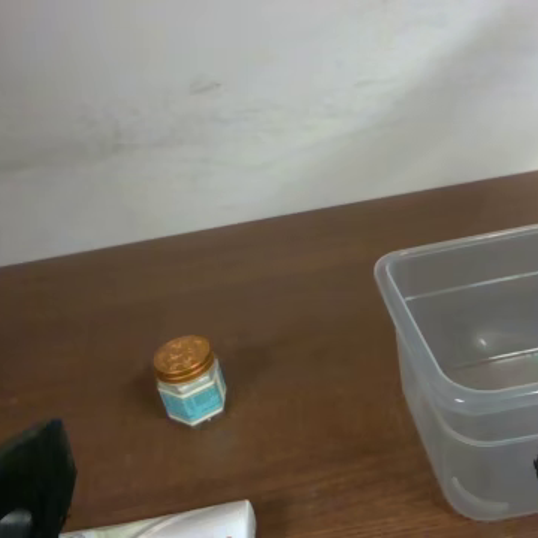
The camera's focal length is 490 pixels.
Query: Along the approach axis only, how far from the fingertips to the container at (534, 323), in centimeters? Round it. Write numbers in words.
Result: twenty-two centimetres
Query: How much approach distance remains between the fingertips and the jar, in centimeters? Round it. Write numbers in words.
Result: eighteen centimetres
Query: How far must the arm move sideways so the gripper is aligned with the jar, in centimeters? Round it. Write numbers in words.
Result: eight centimetres left
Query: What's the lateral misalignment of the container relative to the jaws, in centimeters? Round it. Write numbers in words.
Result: sixteen centimetres right
